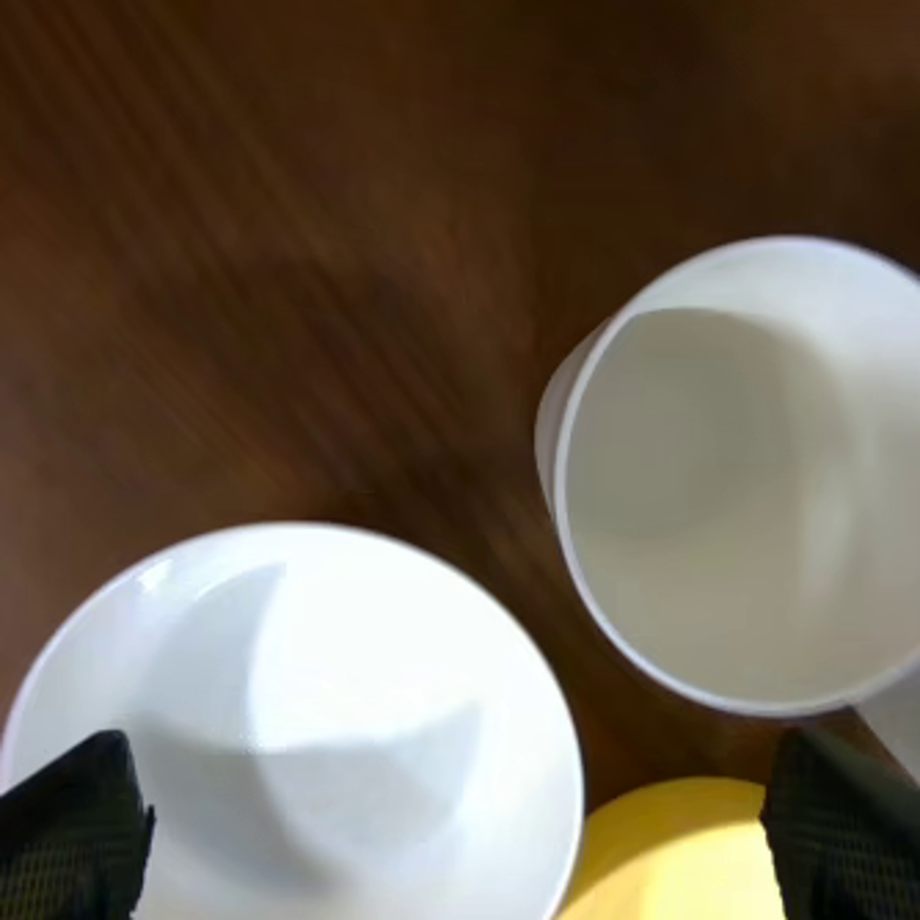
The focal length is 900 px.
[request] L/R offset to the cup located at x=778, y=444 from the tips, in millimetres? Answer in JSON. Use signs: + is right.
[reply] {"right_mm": 76}
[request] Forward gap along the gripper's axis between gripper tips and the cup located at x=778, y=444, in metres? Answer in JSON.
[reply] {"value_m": 0.125}
